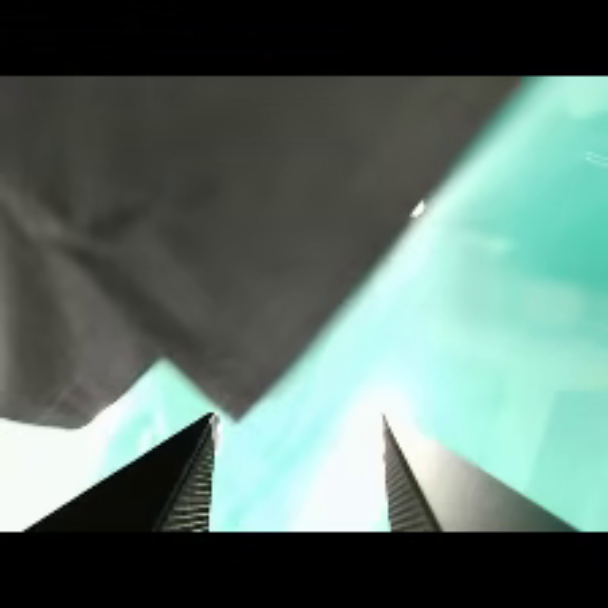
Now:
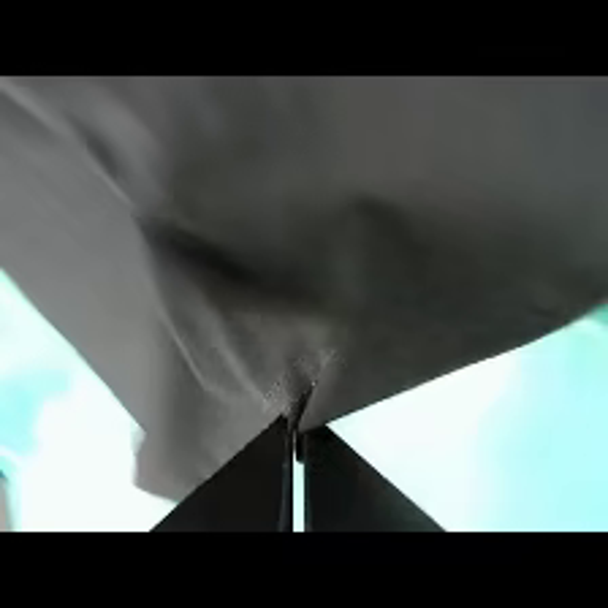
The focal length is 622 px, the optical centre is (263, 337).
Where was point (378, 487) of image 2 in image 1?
on the gripper
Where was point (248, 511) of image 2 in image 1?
on the gripper
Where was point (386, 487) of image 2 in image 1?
on the gripper
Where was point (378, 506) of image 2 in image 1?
on the gripper
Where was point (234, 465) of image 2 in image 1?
on the gripper
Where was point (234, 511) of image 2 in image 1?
on the gripper
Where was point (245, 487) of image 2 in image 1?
on the gripper
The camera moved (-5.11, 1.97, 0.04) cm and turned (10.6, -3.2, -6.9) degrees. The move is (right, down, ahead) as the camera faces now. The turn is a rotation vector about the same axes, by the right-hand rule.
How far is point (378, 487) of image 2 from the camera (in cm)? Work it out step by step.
Match in image 1: it moves with the camera, so can't triangulate
Depth: about 12.2 cm
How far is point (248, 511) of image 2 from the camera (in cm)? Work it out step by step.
Match in image 1: it moves with the camera, so can't triangulate
Depth: about 11.0 cm
